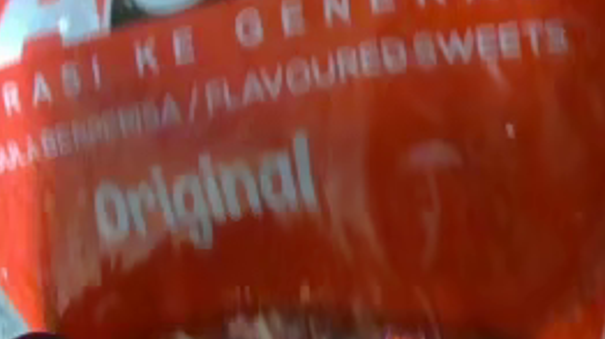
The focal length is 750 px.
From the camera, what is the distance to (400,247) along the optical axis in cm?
7.7

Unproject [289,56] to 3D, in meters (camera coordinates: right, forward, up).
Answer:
(-0.001, 0.078, 0.012)

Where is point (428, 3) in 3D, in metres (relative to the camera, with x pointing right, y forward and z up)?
(0.013, 0.074, 0.017)

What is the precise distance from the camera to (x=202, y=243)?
0.084 m

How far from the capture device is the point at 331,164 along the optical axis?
0.077 metres

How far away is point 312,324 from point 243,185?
1.6cm

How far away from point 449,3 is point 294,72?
0.017m

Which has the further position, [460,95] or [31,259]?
[31,259]

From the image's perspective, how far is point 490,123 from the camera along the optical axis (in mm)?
74

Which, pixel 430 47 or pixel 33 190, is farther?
pixel 33 190

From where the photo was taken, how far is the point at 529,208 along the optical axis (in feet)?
0.250

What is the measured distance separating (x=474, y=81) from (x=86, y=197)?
0.047 meters

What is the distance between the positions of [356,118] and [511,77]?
1.6 centimetres

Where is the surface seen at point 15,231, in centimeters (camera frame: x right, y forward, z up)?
(-3.5, 10.0, -0.7)

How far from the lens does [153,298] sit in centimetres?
8.9

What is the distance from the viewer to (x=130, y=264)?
0.090m

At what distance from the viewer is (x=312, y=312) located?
0.266 ft

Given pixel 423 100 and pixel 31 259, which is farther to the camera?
pixel 31 259

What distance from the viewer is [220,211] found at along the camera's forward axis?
0.271ft

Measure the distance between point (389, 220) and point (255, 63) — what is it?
0.071ft
